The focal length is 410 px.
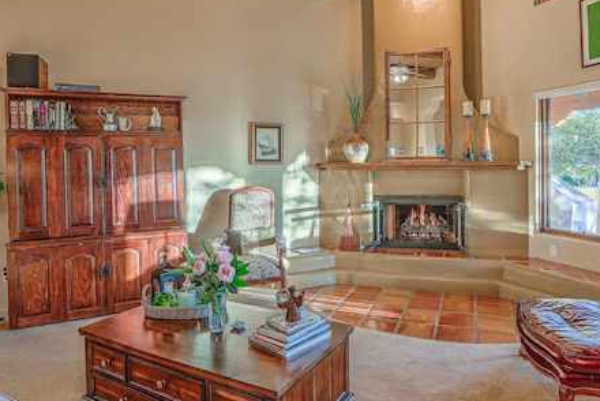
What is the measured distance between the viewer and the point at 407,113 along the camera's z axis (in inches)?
193

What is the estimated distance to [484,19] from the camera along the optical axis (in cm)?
473

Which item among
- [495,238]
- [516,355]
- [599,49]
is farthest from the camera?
[495,238]

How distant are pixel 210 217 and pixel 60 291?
1.54m

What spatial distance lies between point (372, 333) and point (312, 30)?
3675 millimetres

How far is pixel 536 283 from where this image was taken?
155 inches

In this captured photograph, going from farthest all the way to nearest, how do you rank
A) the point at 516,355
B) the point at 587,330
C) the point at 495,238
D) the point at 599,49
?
the point at 495,238
the point at 599,49
the point at 516,355
the point at 587,330

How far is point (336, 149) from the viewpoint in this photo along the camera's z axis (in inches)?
208

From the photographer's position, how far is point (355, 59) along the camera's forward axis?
531 cm

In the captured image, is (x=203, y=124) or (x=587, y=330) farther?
(x=203, y=124)

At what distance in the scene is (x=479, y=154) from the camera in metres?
4.63

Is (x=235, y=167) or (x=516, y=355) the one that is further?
(x=235, y=167)

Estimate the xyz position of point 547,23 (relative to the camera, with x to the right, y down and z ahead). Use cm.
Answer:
(262, -187, 401)

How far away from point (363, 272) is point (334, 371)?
8.46 ft

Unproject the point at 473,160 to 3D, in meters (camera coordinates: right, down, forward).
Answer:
(2.02, -0.47, 4.60)

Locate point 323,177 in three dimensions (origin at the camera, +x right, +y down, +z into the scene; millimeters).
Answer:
(322, -301, 5270)

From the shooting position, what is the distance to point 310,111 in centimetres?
517

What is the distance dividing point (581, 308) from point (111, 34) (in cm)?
474

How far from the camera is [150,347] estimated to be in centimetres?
220

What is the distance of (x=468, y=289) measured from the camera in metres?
4.28

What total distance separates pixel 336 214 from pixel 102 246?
2591 mm

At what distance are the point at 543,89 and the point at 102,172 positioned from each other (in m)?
4.50

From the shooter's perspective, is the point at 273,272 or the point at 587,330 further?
the point at 273,272
